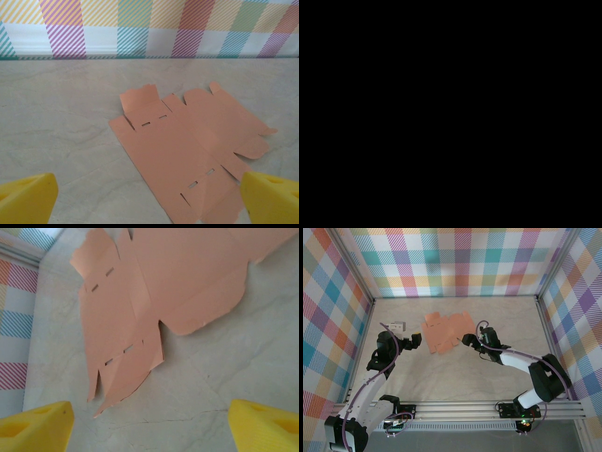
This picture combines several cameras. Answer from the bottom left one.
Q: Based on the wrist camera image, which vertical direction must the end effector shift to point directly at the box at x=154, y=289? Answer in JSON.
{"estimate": "up"}
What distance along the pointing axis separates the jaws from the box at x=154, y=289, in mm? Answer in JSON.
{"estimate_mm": 169}
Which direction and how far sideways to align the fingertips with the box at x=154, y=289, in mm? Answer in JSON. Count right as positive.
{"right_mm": 7}
